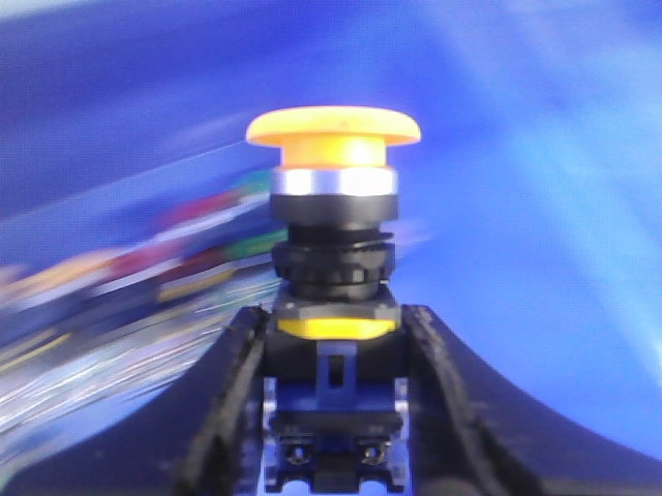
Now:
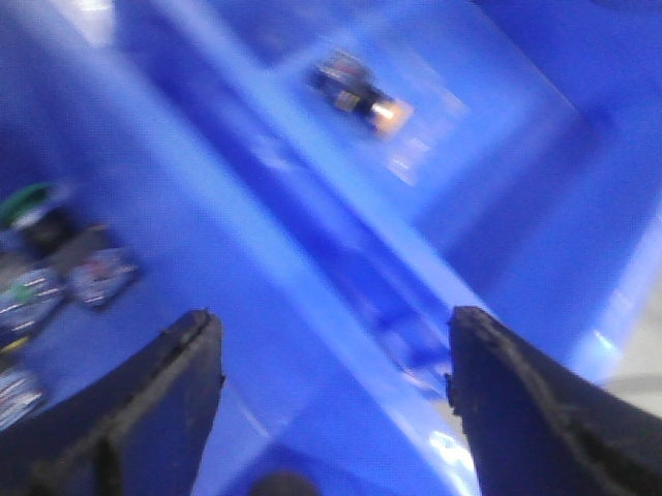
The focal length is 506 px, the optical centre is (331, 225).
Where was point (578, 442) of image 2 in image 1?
on the gripper
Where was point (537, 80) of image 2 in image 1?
out of view
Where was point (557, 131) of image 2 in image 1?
out of view
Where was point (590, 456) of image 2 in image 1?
on the gripper
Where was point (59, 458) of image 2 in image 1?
on the gripper
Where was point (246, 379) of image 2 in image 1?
hidden
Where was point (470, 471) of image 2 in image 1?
out of view
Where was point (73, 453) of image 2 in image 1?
on the gripper
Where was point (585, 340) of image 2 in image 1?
out of view
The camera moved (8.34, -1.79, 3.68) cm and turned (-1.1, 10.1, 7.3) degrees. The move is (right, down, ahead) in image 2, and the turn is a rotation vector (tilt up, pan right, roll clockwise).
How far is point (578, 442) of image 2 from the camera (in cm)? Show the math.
Match in image 1: it moves with the camera, so can't triangulate
Estimated depth ≈ 6.9 cm
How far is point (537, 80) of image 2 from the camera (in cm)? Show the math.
Match in image 1: out of view, so can't triangulate
Estimated depth ≈ 56.1 cm
